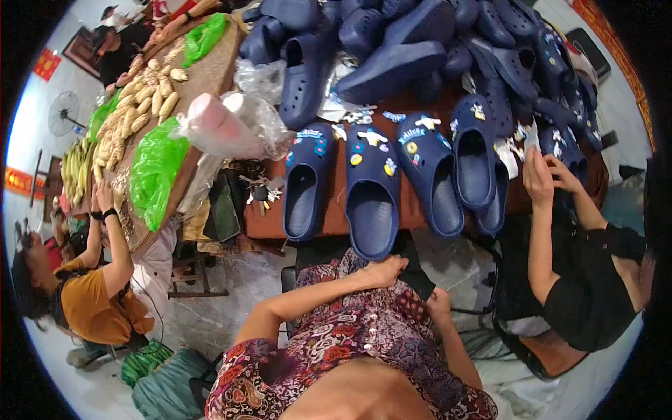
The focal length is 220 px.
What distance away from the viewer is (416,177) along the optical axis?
0.458m

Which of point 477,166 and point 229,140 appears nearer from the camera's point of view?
point 477,166

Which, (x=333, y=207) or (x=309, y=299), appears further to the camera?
(x=333, y=207)

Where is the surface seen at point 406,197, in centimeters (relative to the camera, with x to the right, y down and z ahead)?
(17.1, -2.2, 48.6)

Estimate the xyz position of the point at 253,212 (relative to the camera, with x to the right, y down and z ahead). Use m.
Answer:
(-0.205, 0.014, 0.525)

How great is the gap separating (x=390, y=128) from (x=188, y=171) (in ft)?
1.784

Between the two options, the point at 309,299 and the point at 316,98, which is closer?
the point at 309,299

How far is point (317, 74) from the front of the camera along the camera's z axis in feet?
1.615

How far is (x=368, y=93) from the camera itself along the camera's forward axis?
0.487m

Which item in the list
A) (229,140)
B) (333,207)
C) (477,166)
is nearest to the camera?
(477,166)

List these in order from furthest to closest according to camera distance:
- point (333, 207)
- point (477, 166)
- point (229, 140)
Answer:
point (333, 207)
point (229, 140)
point (477, 166)

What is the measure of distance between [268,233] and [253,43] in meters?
0.520

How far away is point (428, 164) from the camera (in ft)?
1.353

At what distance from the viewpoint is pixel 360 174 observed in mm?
426

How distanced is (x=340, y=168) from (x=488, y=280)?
0.810 metres

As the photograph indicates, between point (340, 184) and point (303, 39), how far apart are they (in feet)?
1.251

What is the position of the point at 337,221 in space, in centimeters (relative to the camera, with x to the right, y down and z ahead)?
(1.0, 3.4, 50.3)

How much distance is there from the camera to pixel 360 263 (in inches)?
22.64

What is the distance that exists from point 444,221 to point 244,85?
0.599 metres

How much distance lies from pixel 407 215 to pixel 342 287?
22.2 cm

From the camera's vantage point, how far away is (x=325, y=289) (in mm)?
426

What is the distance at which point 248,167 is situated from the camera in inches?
21.23

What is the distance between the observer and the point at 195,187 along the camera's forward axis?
0.509 meters
